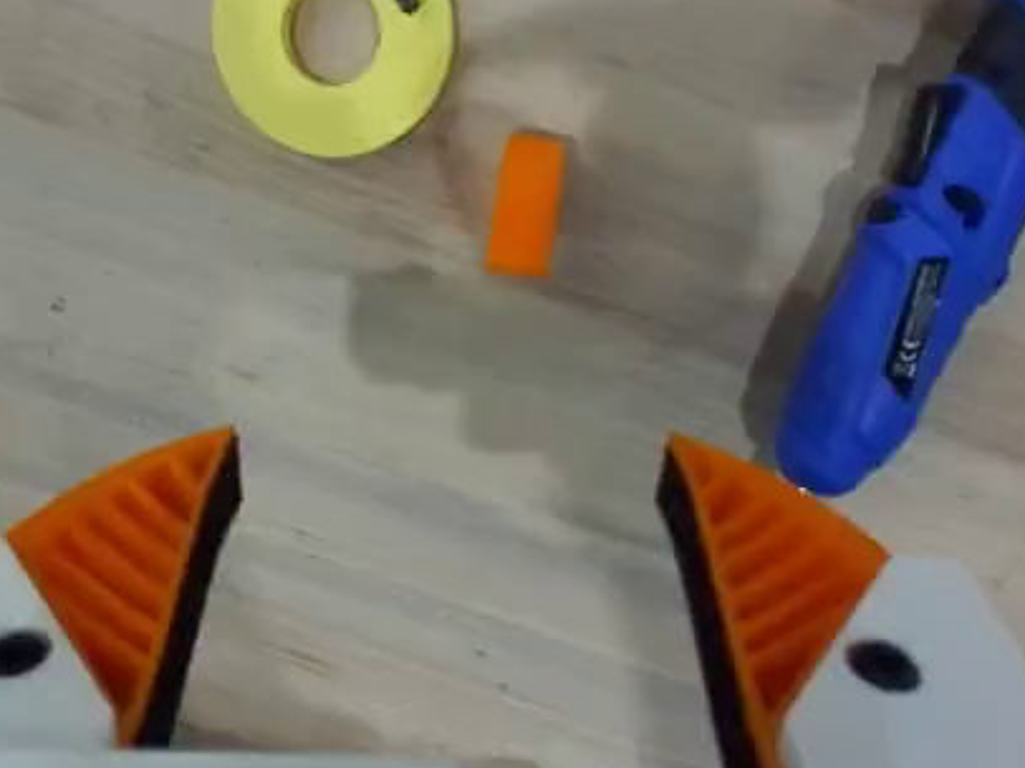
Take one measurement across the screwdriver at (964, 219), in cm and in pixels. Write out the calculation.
Actual size ~ 4.7 cm
Opposite edges: (888, 183), (1015, 244)
Size in pixels = sqrt((1015 - 888)**2 + (244 - 183)**2) = 141 px
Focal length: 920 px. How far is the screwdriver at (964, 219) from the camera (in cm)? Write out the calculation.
Depth = focal length * actual size / size in pixels = 920 * 4.7 / 141 = 30.7 cm
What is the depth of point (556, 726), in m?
0.439
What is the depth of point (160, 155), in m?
0.371
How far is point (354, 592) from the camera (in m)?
0.426
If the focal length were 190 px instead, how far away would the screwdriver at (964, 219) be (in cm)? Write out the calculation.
Depth = focal length * actual size / size in pixels = 190 * 4.7 / 141 = 6.3 cm
